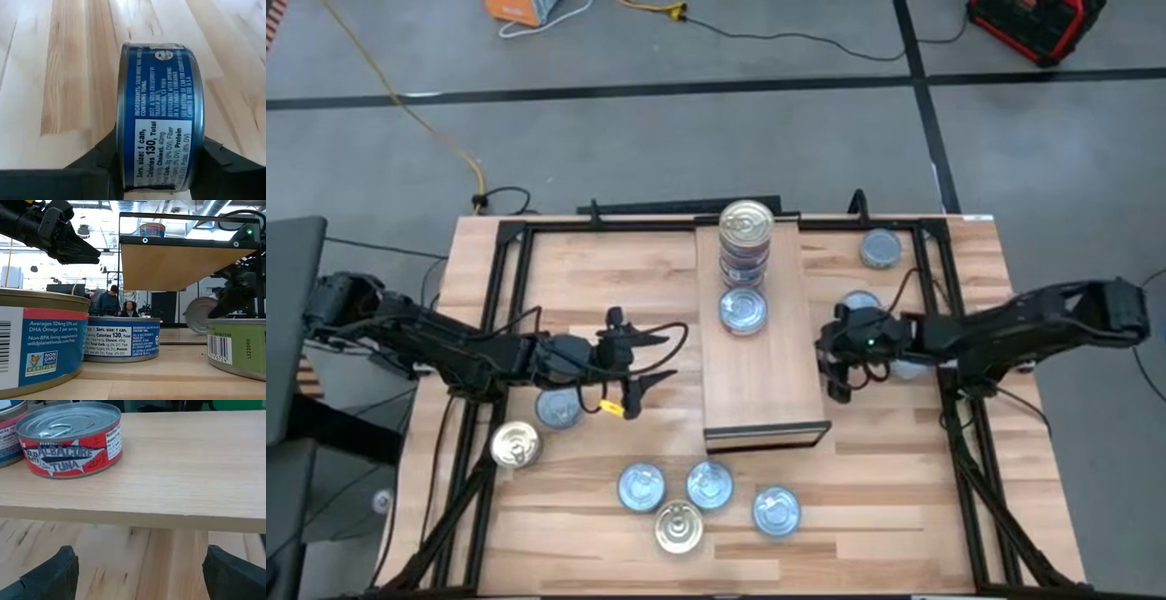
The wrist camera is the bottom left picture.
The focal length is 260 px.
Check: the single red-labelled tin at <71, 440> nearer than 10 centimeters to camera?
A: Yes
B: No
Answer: B
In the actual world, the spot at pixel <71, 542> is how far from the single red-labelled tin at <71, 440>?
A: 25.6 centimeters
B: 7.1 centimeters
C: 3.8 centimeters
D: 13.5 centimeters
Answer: A
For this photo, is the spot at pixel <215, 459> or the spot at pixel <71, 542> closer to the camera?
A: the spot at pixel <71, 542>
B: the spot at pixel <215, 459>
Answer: B
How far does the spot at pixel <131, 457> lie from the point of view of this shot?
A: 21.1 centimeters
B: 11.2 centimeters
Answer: A
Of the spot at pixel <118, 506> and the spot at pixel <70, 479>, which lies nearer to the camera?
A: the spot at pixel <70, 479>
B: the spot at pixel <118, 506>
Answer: B
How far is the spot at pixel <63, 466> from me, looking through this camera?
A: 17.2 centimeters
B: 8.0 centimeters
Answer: A
